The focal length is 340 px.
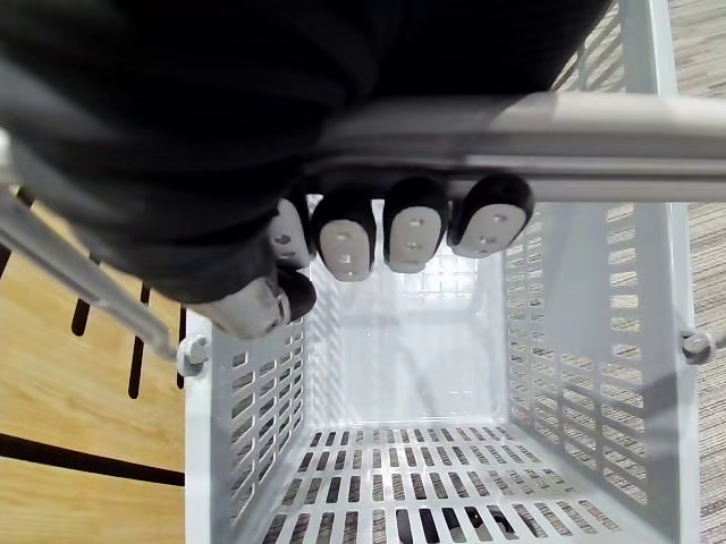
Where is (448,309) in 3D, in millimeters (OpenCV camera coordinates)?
(98, 25, 352)

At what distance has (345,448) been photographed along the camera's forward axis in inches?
11.70

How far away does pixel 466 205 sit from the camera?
0.280 ft

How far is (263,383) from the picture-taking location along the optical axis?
231mm

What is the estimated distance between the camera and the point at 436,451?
0.940ft

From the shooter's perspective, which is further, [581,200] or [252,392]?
[252,392]

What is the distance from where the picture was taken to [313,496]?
0.769ft

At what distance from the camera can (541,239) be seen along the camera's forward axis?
277 millimetres

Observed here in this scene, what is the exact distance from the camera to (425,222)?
82mm

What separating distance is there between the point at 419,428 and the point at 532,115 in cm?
31.0

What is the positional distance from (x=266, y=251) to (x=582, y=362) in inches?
9.80

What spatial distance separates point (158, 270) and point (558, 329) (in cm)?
27.9

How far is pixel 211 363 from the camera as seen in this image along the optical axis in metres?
0.164

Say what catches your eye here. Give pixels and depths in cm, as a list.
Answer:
- white slotted plastic basket (567, 341): 25.3 cm

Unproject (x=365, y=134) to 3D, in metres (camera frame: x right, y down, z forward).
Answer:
(0.003, -0.032, 0.073)

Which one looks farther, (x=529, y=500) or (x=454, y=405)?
(x=454, y=405)

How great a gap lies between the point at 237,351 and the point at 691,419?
23.7 cm

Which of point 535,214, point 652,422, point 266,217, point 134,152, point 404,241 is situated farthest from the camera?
point 535,214
